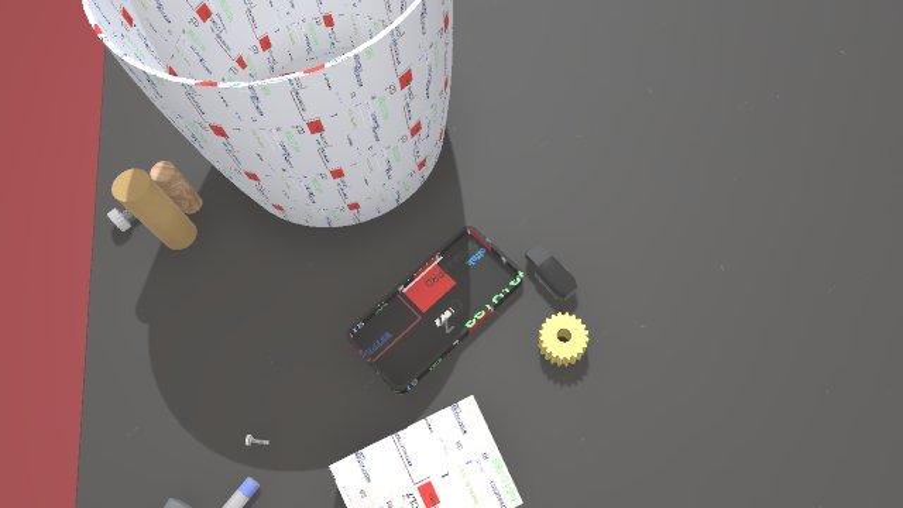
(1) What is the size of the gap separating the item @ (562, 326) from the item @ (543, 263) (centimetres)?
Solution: 1.4cm.
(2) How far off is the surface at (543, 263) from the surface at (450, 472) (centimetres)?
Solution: 16.5cm.
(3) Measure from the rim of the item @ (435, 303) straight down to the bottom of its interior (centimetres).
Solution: 0.8cm.
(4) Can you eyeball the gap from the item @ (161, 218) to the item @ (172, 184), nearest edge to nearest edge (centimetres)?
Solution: 0.6cm.
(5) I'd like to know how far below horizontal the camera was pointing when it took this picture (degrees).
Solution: 64°.
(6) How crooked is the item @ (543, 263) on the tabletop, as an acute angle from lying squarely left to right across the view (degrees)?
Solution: 53°.
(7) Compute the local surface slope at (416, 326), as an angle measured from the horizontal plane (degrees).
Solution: 0°.
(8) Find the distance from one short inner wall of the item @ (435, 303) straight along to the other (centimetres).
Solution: 12.6cm.
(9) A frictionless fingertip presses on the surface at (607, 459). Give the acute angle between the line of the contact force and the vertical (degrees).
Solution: 0°.
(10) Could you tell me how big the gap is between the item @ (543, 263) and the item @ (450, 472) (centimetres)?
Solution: 10.0cm.
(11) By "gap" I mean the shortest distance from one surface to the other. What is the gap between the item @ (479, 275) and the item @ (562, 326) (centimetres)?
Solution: 3.6cm.
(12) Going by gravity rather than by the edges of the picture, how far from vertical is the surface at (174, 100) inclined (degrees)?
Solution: 1°.
